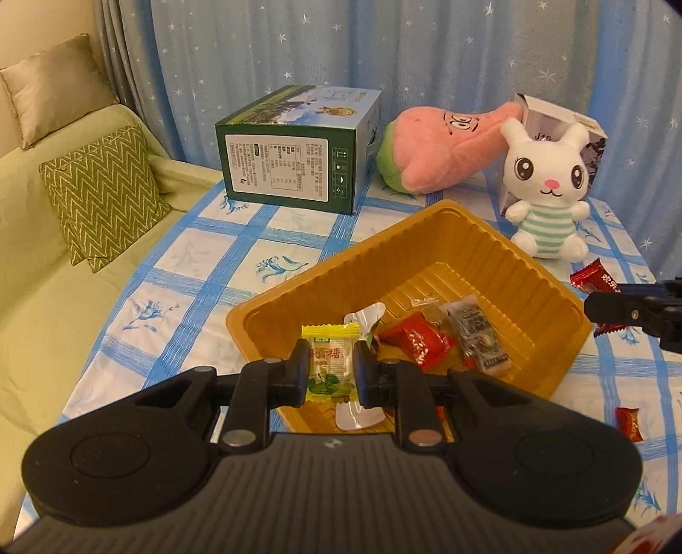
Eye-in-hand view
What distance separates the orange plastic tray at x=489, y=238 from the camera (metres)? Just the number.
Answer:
0.305
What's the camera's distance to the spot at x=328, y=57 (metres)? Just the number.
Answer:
0.616
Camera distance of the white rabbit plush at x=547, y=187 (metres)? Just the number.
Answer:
0.318
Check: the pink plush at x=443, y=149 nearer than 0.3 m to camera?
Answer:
no
